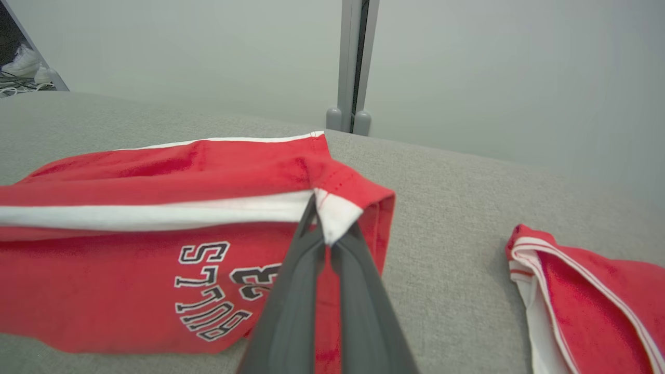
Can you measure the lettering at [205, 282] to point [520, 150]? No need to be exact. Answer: 0.68 meters
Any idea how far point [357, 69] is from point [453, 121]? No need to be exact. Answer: 0.25 meters
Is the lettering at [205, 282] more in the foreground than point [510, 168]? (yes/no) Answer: yes
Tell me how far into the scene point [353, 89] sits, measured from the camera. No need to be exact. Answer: 0.59 meters
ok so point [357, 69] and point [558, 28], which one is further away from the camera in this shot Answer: point [357, 69]
